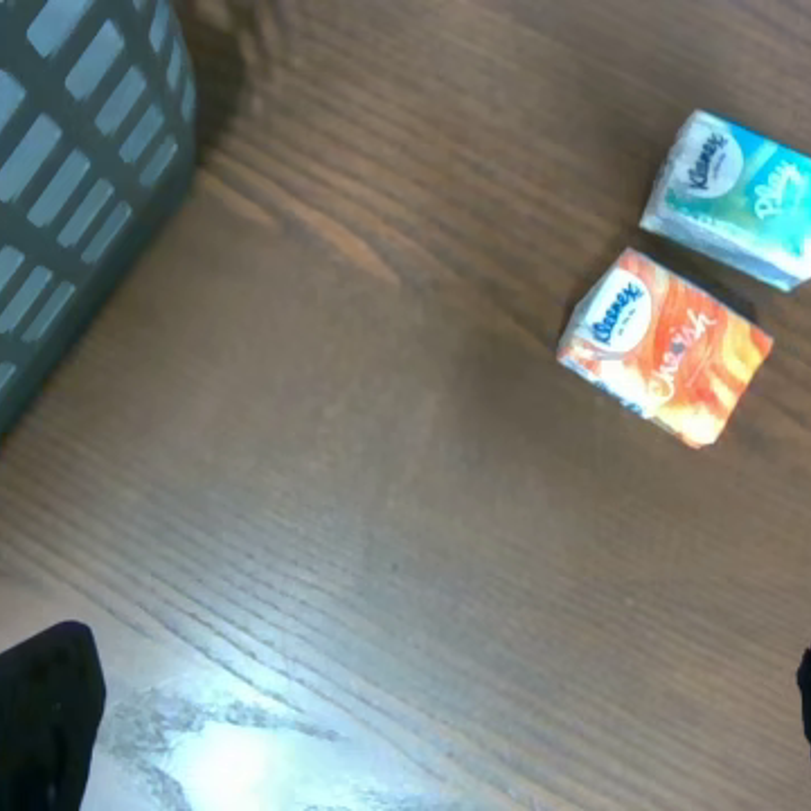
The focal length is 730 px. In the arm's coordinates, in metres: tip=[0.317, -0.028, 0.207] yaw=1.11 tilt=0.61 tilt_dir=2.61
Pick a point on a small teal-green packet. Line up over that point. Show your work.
Small teal-green packet: at (746, 201)
Spot straight below the gripper: (412, 566)
Gap right in the picture ~ 0.136 m
Gap up in the picture ~ 0.153 m
Picture right, in the arm's axes = (cos(yaw), sin(yaw)) = (cos(1.11), sin(1.11)) = (0.445, 0.896)
Picture up, in the arm's axes = (-sin(yaw), cos(yaw)) = (-0.896, 0.445)
Move = gap right * picture right + gap up * picture up = 0.136 * (0.445, 0.896) + 0.153 * (-0.896, 0.445) = (-0.077, 0.190) m
New position = tip + move = (0.317, -0.028) + (-0.077, 0.190) = (0.240, 0.162) m
Length of the move = sqrt((-0.077)**2 + 0.190**2) = 0.205 m
Already lined up (within 0.02 m)? 0.205 >= 0.02, so no
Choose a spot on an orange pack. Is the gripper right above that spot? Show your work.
Orange pack: at (656, 341)
Spot straight below the gripper: (412, 566)
Gap right in the picture ~ 0.097 m
Gap up in the picture ~ 0.093 m
Picture right, in the arm's axes = (cos(yaw), sin(yaw)) = (cos(1.11), sin(1.11)) = (0.445, 0.896)
Picture up, in the arm's axes = (-sin(yaw), cos(yaw)) = (-0.896, 0.445)
Move = gap right * picture right + gap up * picture up = 0.097 * (0.445, 0.896) + 0.093 * (-0.896, 0.445) = (-0.040, 0.128) m
New position = tip + move = (0.317, -0.028) + (-0.040, 0.128) = (0.277, 0.100) m
Length of the move = sqrt((-0.040)**2 + 0.128**2) = 0.134 m
Lined up (within 0.02 m)? 0.134 >= 0.02, so no
